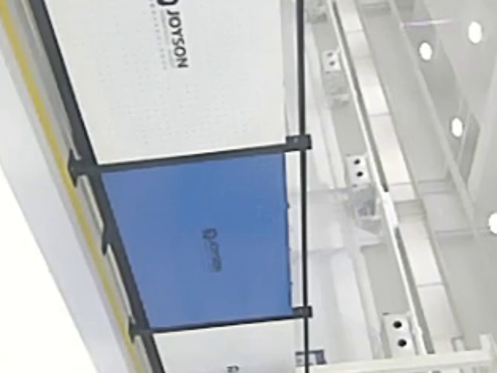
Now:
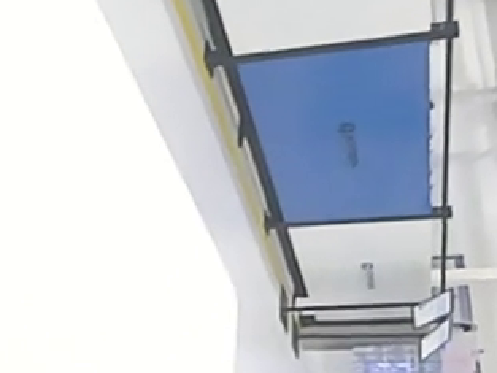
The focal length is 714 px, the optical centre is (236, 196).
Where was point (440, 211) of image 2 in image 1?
[301, 311]
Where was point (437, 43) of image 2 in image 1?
[291, 154]
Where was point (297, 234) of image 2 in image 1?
[163, 340]
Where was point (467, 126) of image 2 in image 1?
[322, 224]
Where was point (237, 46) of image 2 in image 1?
[101, 156]
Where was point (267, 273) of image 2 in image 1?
out of view
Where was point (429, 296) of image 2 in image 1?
out of view
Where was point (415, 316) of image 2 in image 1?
out of view
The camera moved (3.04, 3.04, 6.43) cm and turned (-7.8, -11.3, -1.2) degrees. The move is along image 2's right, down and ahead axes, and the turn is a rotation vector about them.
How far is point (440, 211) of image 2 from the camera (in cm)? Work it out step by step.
Same point in image 1: (301, 311)
Lens distortion: small
With the camera's turn undone = (301, 311) rotated by (7.8, 11.3, 1.2) degrees = (444, 218)
Disparity in y = 218 - 211 = 7 px, too small to triangulate
Depth ≈ 354.2 cm
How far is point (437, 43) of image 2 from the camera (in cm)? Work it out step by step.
Same point in image 1: (291, 154)
Lens distortion: small
With the camera's turn undone = (291, 154) rotated by (7.8, 11.3, 1.2) degrees = (441, 54)
Disparity in y = 54 - 43 = 11 px
Pixels from centre = 54 - 196 = -142 px
Depth = (focal length · move down - pixels from centre · move ahead) / disparity = (714 · 3.04 - (-142) · 6.43) / 11 = (2170.56 - (-913.06)) / 11 = 3083.62 / 11 = 280.3 cm
